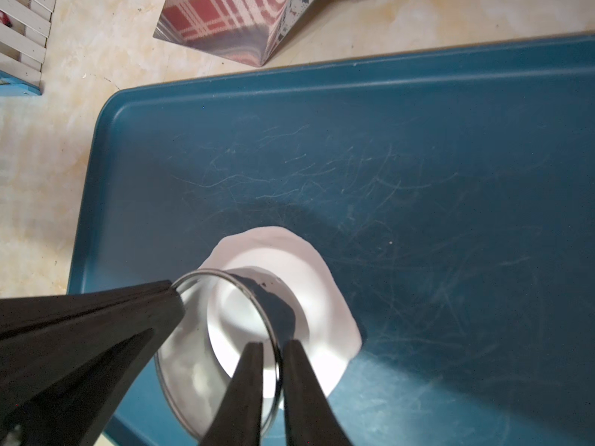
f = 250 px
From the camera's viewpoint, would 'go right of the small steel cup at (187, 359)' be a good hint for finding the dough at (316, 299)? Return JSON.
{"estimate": "yes"}
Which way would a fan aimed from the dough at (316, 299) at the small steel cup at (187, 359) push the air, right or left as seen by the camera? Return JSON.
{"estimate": "left"}
